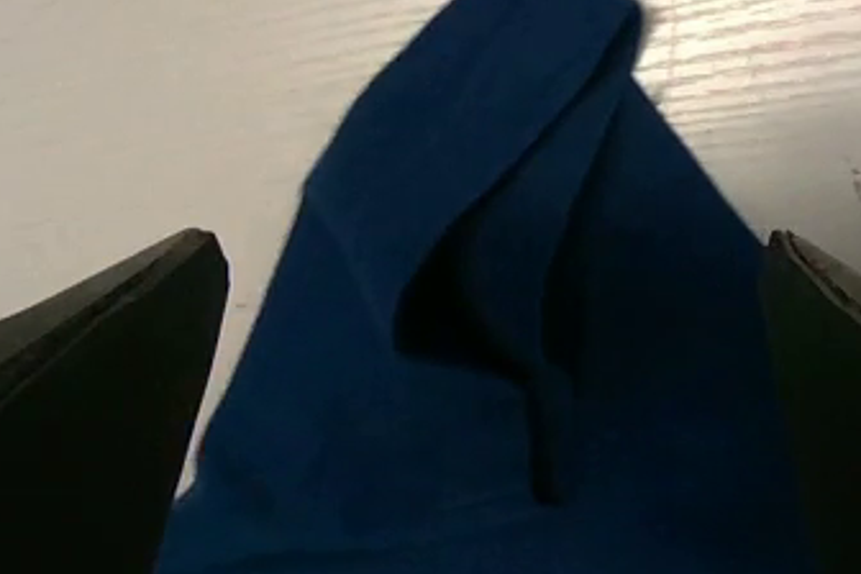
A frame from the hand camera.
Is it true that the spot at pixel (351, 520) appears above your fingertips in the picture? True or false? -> False.
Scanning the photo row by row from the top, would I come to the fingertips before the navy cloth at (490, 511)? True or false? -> True.
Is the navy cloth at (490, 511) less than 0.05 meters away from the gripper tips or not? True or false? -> False.
